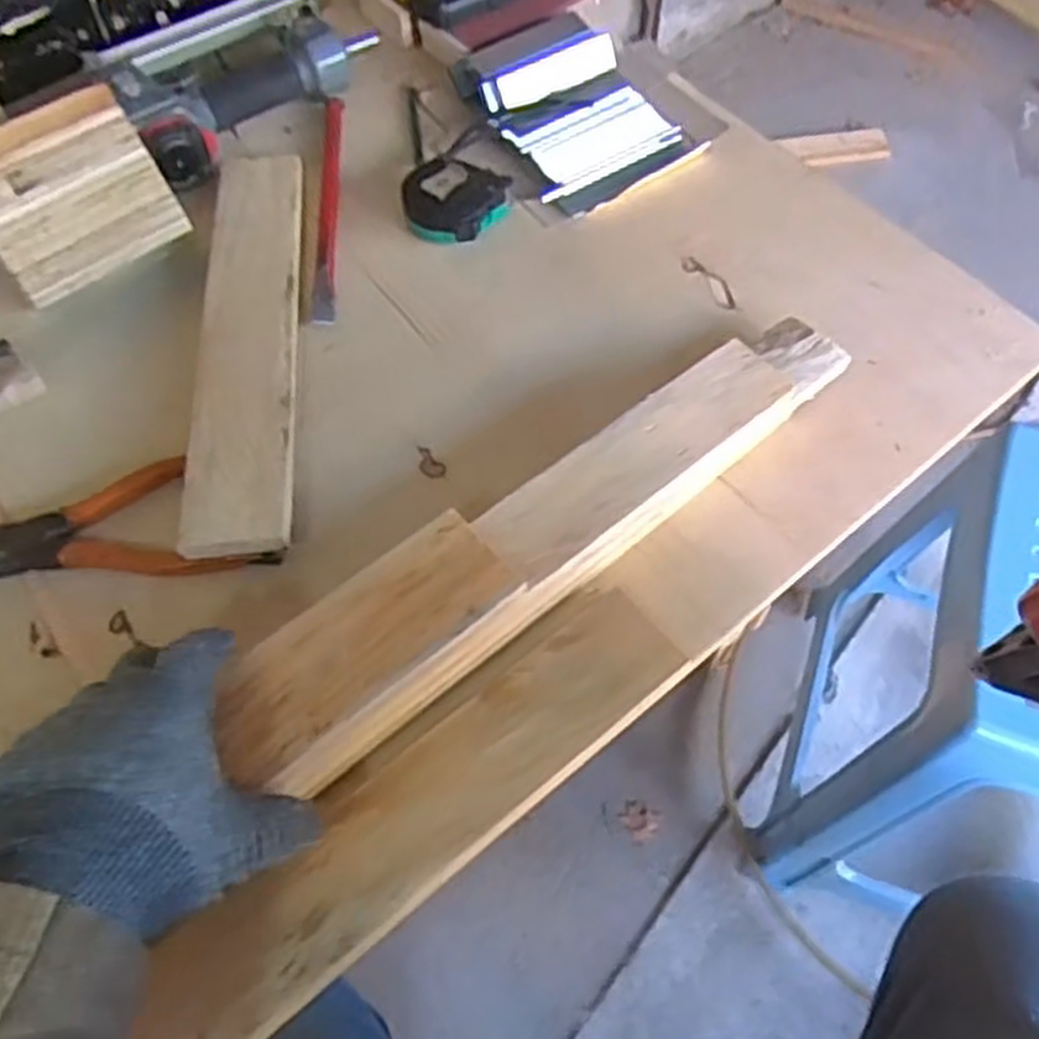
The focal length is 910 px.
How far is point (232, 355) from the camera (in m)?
0.608
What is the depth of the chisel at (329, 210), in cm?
70.0
